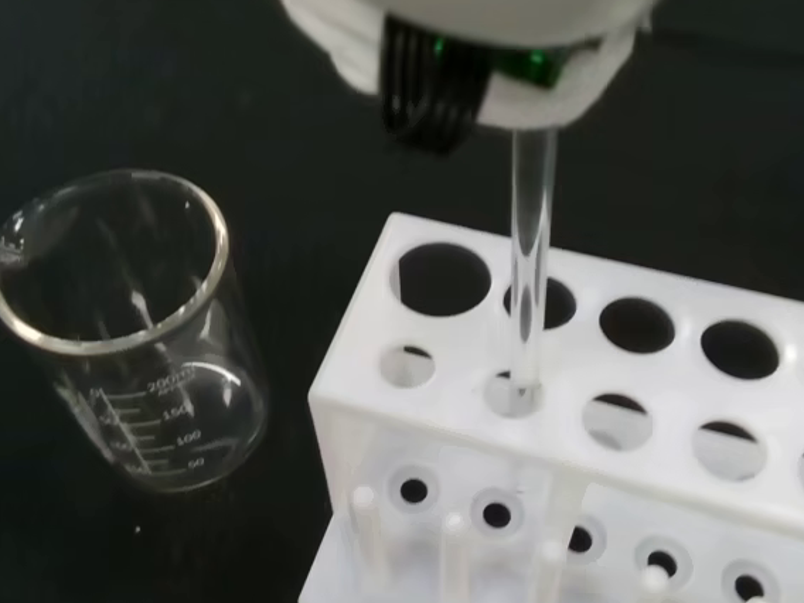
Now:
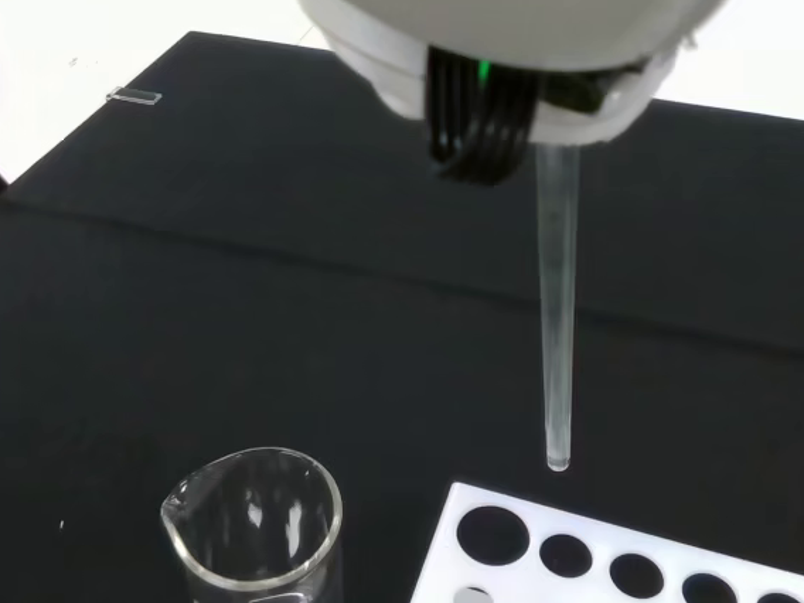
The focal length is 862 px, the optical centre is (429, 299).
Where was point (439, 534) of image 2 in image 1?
[367, 280]
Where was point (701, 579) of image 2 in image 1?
[728, 327]
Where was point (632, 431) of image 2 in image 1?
[650, 165]
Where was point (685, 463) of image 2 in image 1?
[717, 201]
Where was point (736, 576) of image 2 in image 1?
[779, 322]
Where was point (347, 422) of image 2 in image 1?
[288, 166]
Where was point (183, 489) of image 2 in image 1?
[16, 229]
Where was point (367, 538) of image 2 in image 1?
[308, 301]
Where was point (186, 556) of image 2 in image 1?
[5, 313]
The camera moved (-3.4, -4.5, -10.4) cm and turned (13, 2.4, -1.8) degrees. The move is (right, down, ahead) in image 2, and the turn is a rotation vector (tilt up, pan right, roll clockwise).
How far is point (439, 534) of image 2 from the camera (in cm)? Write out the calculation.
Same point in image 1: (367, 280)
Lens distortion: small
Corrected for the turn = (367, 280) rotated by (-13, -2.4, 1.8) degrees = (326, 476)
Disparity in x = 326 - 439 = -113 px
Pixels from centre = 326 - 429 = -103 px
Depth = (focal length * move right - pixels from centre * move ahead) / disparity = (862 * (-3.4) - (-103) * (-10.4)) / (-113) = (-2930.8 - 1071.2) / (-113) = -4002 / (-113) = 35.4 cm
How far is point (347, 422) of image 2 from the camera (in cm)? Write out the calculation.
Same point in image 1: (288, 166)
Lens distortion: small
Corrected for the turn = (288, 166) rotated by (-13, -2.4, 1.8) degrees = (253, 358)
Disparity in x = 253 - 347 = -94 px
Pixels from centre = 253 - 429 = -176 px
Depth = (focal length * move right - pixels from centre * move ahead) / disparity = (862 * (-3.4) - (-176) * (-10.4)) / (-94) = (-2930.8 - 1830.4) / (-94) = -4761.2 / (-94) = 50.7 cm
